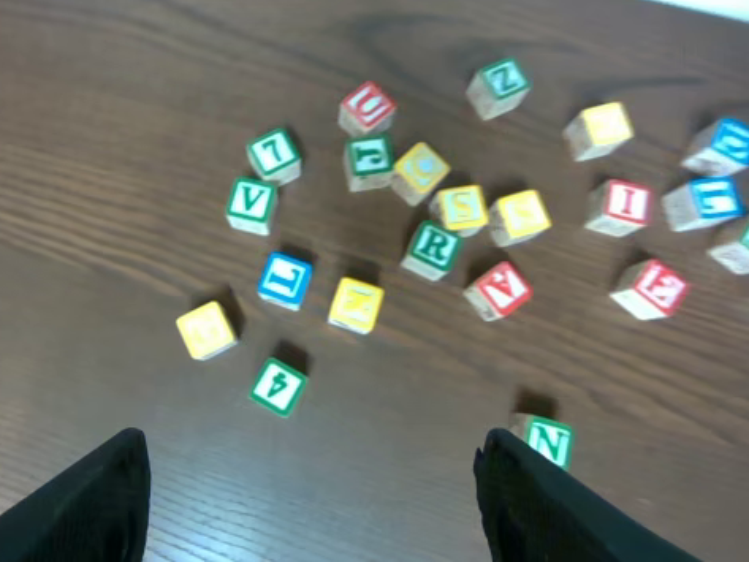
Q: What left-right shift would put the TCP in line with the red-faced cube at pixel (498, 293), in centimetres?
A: 13.0 cm right
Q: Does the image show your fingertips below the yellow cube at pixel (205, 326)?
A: yes
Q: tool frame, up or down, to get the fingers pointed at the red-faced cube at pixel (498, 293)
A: down
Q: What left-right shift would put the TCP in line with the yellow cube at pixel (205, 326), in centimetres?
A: 7.0 cm left
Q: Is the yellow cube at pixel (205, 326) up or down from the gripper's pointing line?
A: down
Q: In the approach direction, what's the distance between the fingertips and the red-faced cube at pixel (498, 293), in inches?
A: 9.5 in
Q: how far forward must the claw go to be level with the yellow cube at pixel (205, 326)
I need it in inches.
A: 8.9 in
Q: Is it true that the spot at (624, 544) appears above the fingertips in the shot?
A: no
